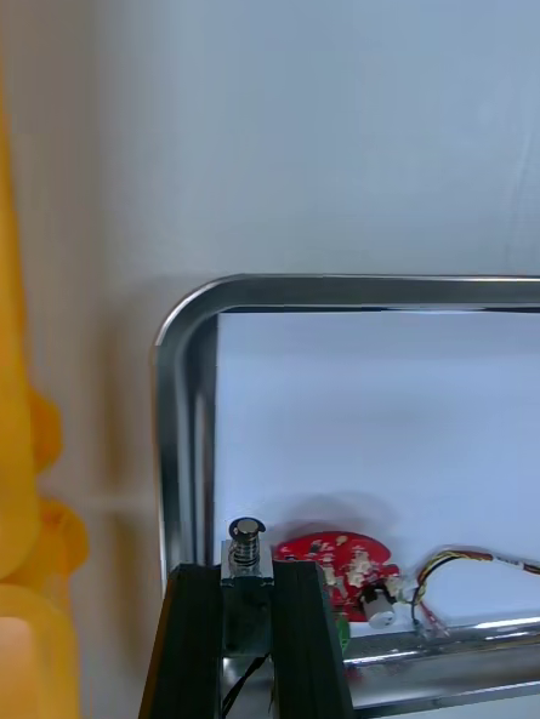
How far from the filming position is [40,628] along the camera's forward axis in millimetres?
177

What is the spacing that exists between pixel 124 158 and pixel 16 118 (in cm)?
4.4

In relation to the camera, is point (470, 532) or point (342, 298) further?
point (470, 532)

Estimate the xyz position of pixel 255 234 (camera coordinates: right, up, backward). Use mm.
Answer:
(-7, 56, -213)

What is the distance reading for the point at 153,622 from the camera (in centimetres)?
26.9

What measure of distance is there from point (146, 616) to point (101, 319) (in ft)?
0.57

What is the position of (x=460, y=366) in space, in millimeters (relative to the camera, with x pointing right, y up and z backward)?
(98, -4, -248)

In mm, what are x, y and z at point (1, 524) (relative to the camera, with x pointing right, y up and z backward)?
(-93, -57, -161)

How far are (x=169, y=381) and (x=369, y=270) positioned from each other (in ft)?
0.35

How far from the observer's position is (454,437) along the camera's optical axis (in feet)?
0.86

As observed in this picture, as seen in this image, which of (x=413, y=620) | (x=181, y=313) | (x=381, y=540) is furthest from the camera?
(x=413, y=620)

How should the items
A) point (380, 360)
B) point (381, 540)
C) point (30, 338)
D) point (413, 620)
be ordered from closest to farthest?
point (30, 338) < point (380, 360) < point (381, 540) < point (413, 620)

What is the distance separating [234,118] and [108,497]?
0.19 meters

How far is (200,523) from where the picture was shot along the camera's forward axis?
0.799 ft

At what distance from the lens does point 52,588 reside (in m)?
0.19

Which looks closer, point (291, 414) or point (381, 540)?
point (291, 414)

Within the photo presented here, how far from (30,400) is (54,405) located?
69 millimetres

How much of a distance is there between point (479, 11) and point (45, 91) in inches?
7.21

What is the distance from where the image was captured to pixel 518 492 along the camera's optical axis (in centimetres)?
28.3

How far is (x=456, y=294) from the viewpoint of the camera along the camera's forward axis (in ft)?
0.68

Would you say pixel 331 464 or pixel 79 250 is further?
pixel 331 464

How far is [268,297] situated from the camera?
195mm

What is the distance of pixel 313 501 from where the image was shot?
26.0cm
